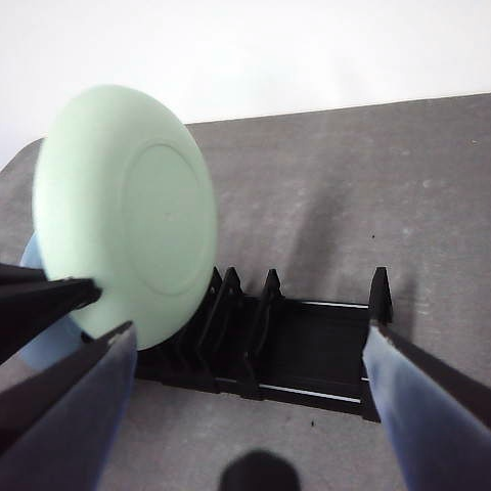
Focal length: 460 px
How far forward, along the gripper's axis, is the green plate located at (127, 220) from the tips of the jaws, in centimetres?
about 20.4 cm
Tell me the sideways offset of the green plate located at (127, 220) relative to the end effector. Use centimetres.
left 9.1 cm
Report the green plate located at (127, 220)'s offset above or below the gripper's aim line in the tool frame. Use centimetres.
down 3.3 cm
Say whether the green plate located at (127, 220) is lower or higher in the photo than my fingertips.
higher
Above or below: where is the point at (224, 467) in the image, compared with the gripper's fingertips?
below
